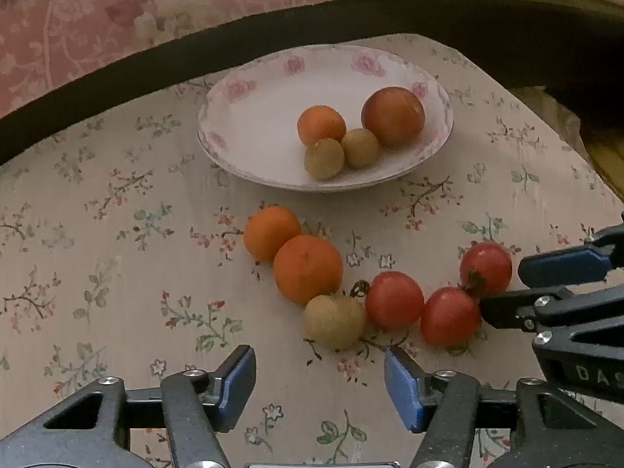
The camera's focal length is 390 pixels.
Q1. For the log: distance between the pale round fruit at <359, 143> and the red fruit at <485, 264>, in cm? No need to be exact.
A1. Somewhere around 11 centimeters.

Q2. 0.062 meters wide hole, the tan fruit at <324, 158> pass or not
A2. Yes

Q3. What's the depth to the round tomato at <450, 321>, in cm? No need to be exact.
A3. 18 centimeters from the camera.

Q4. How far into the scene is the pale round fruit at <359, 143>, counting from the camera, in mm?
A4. 242 millimeters or so.

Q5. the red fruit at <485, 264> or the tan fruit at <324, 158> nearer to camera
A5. The red fruit is closest.

